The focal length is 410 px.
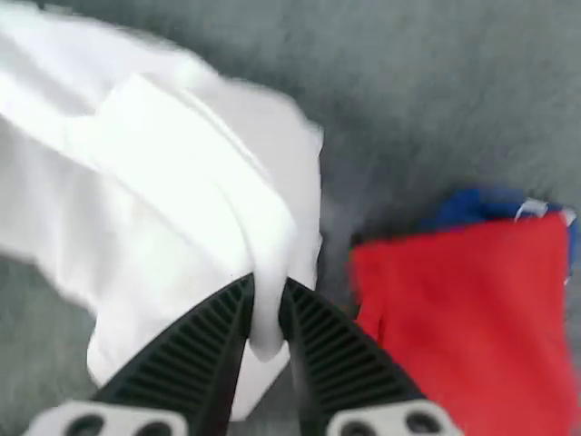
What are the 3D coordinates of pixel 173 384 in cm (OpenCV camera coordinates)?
(-2.3, 3.5, 8.5)

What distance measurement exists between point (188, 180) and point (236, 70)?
0.455 feet

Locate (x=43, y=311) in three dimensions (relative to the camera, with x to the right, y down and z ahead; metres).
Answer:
(-0.157, 0.063, 0.266)

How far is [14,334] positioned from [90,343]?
2.04 inches

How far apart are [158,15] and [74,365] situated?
0.233 metres

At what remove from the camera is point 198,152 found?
155 mm

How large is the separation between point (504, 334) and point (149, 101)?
232 millimetres

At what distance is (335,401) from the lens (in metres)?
0.081

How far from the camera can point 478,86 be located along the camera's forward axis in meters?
0.292

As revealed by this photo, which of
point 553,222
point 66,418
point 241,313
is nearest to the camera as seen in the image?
point 66,418

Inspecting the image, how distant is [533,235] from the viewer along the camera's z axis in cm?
24.3

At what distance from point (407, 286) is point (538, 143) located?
0.172m

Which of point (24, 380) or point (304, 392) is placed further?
point (24, 380)

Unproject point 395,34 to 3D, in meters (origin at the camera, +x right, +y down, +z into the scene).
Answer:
(0.074, -0.122, 0.282)

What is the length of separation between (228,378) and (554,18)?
0.338 meters

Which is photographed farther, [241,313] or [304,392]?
[241,313]

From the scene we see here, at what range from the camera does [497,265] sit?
23.7 centimetres

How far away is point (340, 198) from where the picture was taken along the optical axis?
286 millimetres

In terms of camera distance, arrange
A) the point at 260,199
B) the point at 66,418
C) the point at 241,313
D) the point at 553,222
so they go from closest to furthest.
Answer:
1. the point at 66,418
2. the point at 241,313
3. the point at 260,199
4. the point at 553,222

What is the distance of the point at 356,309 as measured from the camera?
29.4 centimetres

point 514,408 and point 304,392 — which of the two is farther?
point 514,408

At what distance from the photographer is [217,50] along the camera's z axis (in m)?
0.268

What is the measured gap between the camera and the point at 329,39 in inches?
10.87
